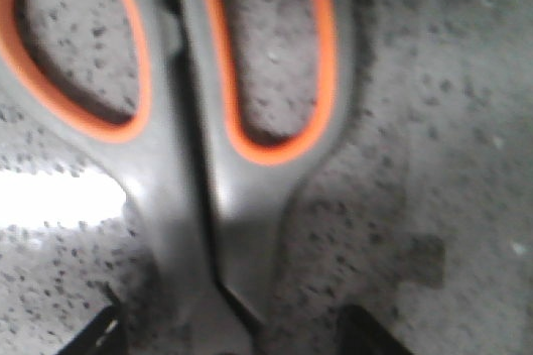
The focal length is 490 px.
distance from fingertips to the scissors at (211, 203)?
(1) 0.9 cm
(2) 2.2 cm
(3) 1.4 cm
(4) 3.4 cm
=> 4
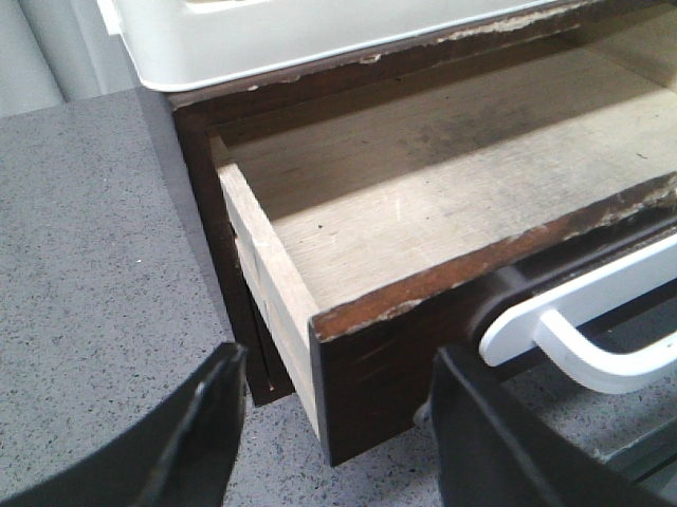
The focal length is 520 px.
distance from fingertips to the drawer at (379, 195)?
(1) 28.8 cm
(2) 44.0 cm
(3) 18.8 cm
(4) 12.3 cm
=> 3
